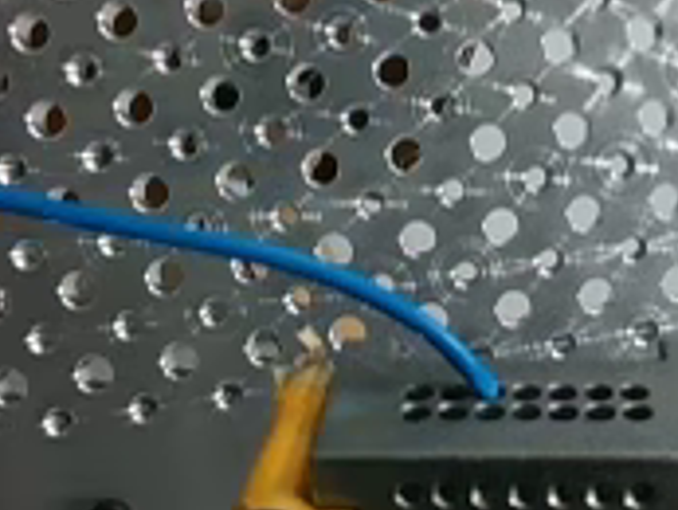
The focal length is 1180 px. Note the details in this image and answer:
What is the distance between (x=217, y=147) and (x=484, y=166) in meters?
0.062

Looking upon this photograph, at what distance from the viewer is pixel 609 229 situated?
27.3cm

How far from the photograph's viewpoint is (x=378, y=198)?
28.0cm

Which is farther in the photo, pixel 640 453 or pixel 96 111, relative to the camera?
pixel 96 111

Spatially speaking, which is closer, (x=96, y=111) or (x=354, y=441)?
(x=354, y=441)

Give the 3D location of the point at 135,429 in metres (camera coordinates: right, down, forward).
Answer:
(-0.047, 0.041, 0.289)

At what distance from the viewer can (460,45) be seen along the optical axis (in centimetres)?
27.3

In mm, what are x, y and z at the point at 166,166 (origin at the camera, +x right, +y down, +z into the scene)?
(-40, -20, 282)

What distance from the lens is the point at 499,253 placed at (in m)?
0.276

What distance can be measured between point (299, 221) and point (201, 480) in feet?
0.217

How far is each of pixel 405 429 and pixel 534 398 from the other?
13 millimetres

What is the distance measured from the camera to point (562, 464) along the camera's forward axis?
104 millimetres

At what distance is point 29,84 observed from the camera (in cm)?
28.4

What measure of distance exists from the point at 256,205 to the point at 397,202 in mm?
33

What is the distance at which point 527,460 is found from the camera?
104 millimetres

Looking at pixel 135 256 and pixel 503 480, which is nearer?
pixel 503 480

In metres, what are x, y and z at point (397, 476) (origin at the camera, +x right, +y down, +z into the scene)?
(0.005, 0.020, 0.106)

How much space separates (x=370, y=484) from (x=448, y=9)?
0.184 metres

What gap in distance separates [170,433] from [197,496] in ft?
0.054

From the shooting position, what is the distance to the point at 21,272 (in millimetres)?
288

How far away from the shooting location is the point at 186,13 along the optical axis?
0.279 m
